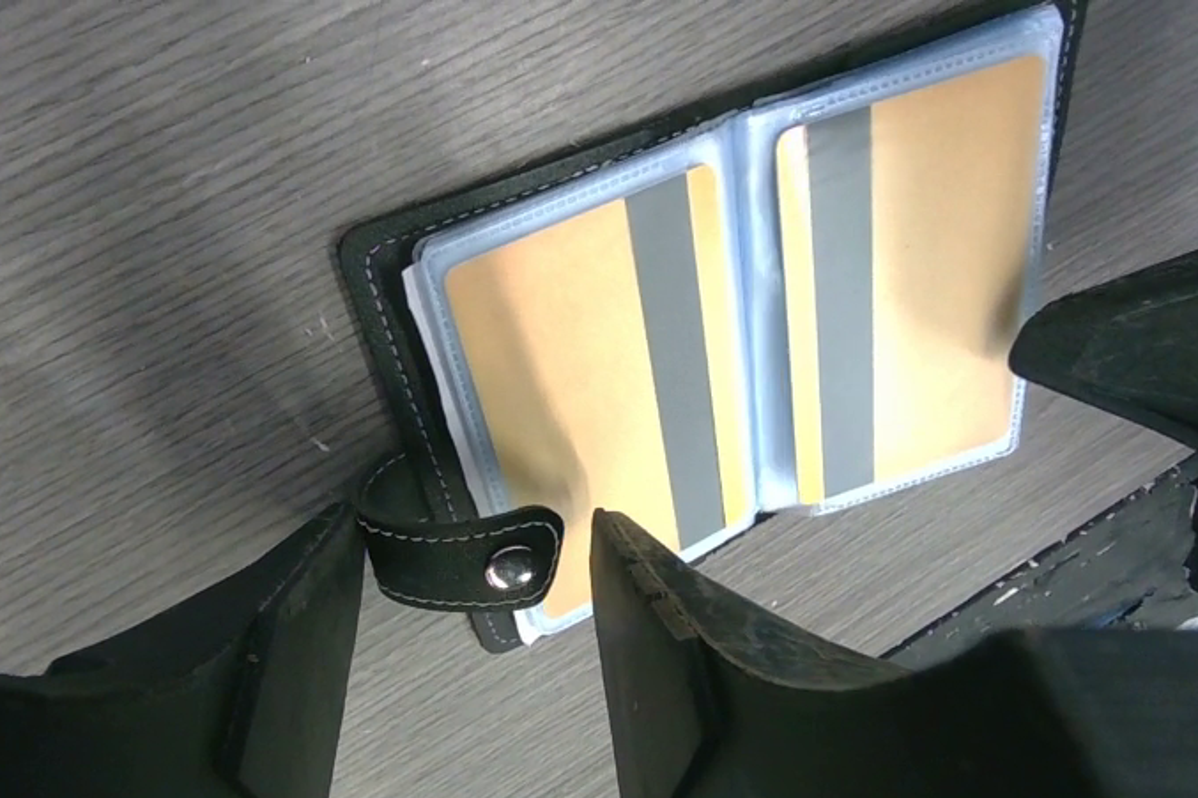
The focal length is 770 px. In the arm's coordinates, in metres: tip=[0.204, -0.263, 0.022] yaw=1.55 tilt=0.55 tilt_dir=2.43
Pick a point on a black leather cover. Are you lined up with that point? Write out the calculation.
Black leather cover: pixel (441, 565)
Where the gripper would land: (469, 520)
Offset right in the image ≈ -0.011 m
Offset up in the image ≈ 0.002 m
Image right, in the arm's axes = (cos(yaw), sin(yaw)) = (cos(1.55), sin(1.55)) = (0.021, 1.000)
Image up, in the arm's axes = (-sin(yaw), cos(yaw)) = (-1.000, 0.021)
Move = offset right × image right + offset up × image up = -0.011 × (0.021, 1.000) + 0.002 × (-1.000, 0.021) = (-0.002, -0.011) m
New position = tip + move = (0.204, -0.263) + (-0.002, -0.011) = (0.202, -0.274) m
Length of the move = √((-0.002)² + (-0.011)²) = 0.011 m
Lined up (within 0.02 m)? 0.011 < 0.02, so yes
